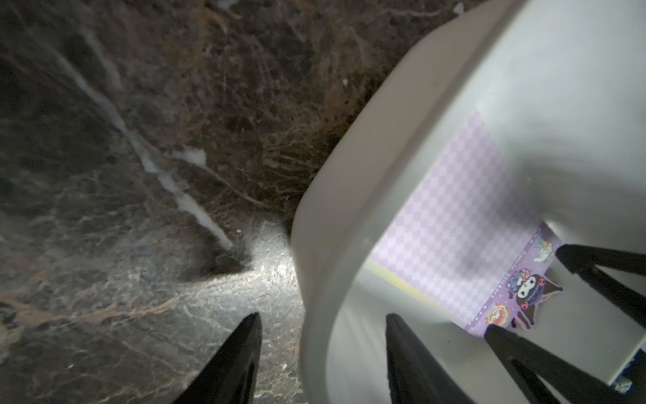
Q1. Compare the spot at [394, 67] with the spot at [52, 76]: which one is closer to the camera?
A1. The spot at [52, 76]

Q2. The spot at [160, 150] from the spot at [394, 67], distance? Round it. Write numbers in words.
A2. Eleven centimetres

Q3. how far away is the spot at [160, 150] from the camera in this shot
Round it. Write numbers in words.
A3. Nine centimetres

Q4. How much further away from here is the spot at [551, 231] than the spot at [504, 159]? Round it. Write numbers in words.
A4. Four centimetres

Q5. how far away is the spot at [143, 140] from the camera in this shot
Round it. Write numbers in words.
A5. Eight centimetres

Q6. I want to know how far the spot at [133, 20] is from the camera. Round it. Write numbers in words.
A6. Seven centimetres

